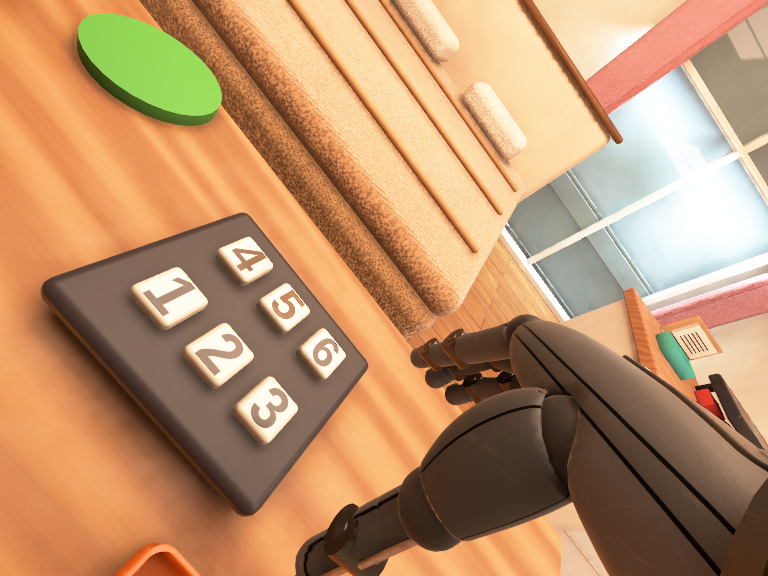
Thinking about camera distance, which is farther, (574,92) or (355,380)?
(574,92)

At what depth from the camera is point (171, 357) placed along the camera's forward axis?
213 mm

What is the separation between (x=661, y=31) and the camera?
6.370ft

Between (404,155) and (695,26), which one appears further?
(695,26)

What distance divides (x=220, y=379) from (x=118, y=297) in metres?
0.08

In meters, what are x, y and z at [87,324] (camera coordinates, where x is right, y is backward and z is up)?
(-0.172, -0.193, -0.021)

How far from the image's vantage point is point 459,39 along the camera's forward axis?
6.835 feet

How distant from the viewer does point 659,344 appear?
5.247 feet

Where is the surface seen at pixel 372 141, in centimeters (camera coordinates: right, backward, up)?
(-3.3, -96.8, 42.5)

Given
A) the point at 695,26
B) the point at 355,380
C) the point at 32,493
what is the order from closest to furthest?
the point at 32,493
the point at 355,380
the point at 695,26

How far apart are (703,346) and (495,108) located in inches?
67.41

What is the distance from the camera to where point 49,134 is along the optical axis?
25.4cm

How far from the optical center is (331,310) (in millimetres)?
362

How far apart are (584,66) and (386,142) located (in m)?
2.29

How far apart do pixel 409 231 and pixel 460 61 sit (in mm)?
1846

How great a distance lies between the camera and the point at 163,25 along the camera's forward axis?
86.7 centimetres

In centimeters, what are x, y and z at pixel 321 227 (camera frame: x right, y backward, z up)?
(-17.4, -93.0, 16.9)

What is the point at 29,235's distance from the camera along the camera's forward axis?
219 mm

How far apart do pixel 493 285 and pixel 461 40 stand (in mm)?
1620

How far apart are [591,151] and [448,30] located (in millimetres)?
1103

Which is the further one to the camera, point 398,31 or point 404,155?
point 398,31

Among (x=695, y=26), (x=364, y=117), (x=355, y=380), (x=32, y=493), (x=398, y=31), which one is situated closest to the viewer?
(x=32, y=493)

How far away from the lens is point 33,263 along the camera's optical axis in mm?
215
